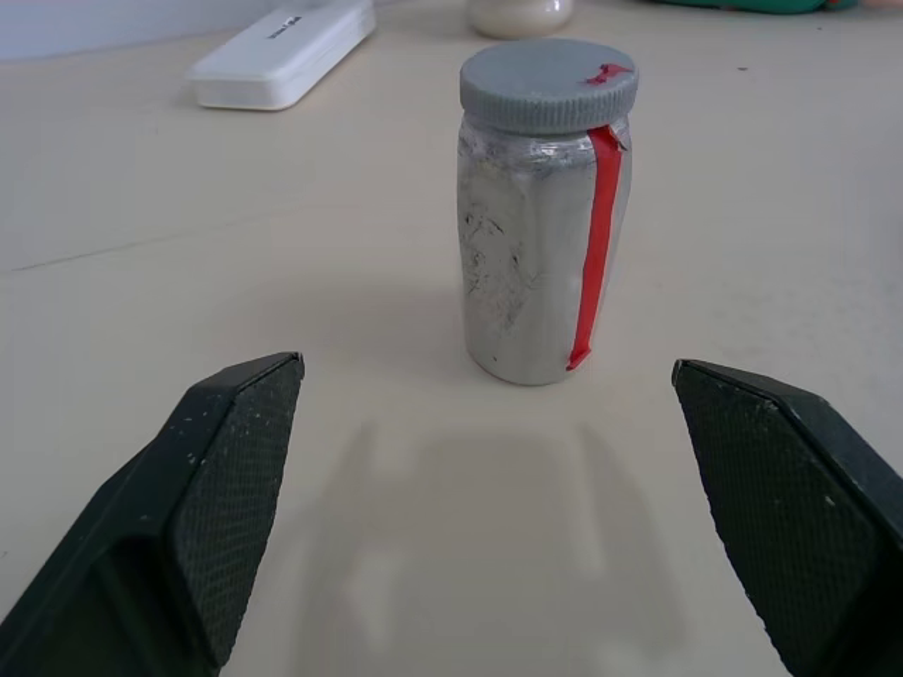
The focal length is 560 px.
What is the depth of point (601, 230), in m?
0.166
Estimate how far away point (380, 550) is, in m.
0.166
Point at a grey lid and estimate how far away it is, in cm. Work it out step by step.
Position in the image: (550, 85)
Edge pixels: (460, 87), (637, 87)
Apparent size = 637 - 460 = 177 px
Actual size: about 4.6 cm
Distance = focal length * actual size / apparent size = 560 * 4.6 / 177 = 14.6 cm
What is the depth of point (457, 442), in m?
0.193
